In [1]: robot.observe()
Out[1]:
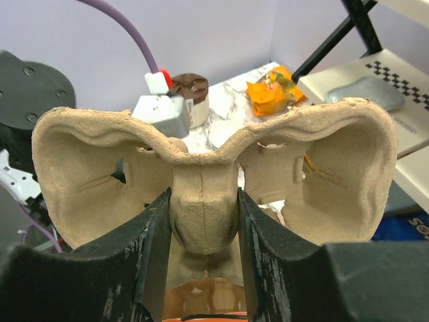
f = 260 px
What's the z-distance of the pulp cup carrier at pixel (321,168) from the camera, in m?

0.176 meters.

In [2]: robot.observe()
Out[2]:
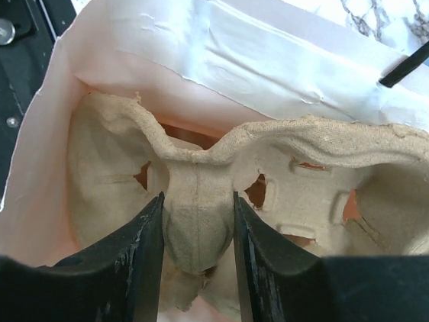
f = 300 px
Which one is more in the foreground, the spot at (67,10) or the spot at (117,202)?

The spot at (117,202).

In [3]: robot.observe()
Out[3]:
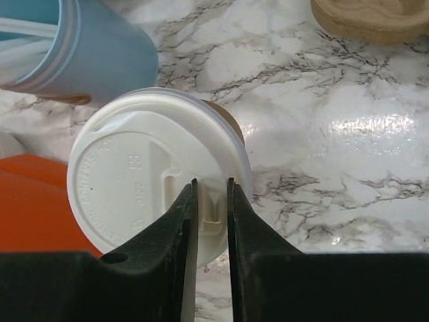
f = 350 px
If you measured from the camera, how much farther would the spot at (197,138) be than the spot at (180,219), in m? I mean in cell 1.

0.617 meters.

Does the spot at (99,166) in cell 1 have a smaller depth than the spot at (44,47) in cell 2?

Yes.

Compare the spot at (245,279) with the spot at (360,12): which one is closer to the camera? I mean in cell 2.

The spot at (245,279).

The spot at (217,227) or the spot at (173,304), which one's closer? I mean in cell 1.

The spot at (217,227).

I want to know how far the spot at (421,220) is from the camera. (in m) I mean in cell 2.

0.134 meters.

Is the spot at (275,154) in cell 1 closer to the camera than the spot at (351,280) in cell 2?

No.

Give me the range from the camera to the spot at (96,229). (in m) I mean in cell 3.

0.170 meters.

